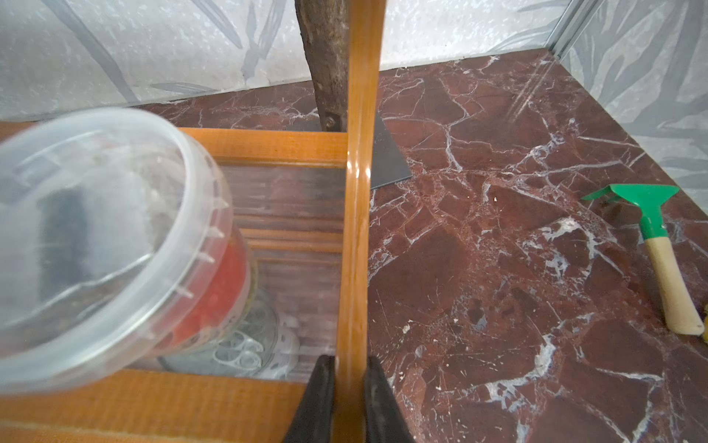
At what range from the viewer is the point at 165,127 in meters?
0.08

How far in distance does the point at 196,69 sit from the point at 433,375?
53.6cm

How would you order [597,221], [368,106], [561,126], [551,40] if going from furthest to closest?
[551,40] > [561,126] > [597,221] > [368,106]

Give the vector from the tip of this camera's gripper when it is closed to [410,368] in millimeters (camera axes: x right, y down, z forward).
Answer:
(61, 77, 141)

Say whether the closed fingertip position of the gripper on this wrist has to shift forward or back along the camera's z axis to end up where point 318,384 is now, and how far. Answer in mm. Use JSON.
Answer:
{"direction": "back", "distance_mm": 20}

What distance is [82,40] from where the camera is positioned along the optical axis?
1.176 feet

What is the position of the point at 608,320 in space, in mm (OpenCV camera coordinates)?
(270, 92, 255)

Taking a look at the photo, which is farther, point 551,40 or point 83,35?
point 551,40

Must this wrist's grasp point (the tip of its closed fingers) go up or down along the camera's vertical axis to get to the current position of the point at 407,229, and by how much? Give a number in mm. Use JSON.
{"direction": "up", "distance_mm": 44}

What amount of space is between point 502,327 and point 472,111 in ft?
1.00

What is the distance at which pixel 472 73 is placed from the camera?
440 millimetres

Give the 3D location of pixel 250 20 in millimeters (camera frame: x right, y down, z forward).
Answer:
(-147, -291, 383)

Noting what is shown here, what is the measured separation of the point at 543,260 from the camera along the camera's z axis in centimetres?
28.4

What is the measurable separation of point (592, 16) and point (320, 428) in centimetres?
71.5

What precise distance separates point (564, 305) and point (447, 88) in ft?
1.11

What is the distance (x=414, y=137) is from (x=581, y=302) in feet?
0.88

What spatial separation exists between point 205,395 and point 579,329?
331mm

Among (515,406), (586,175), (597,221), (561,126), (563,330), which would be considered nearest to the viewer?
(515,406)

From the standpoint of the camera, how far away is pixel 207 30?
1.248ft

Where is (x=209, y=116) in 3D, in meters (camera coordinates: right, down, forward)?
(-0.217, -0.159, 0.395)

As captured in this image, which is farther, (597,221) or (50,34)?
(50,34)

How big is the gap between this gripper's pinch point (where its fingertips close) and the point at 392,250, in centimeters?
20.4

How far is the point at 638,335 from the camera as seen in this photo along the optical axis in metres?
0.25

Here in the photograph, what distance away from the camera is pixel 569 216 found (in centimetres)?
31.0

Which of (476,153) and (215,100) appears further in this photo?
(215,100)

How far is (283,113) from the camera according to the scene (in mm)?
397

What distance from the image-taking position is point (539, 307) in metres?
0.26
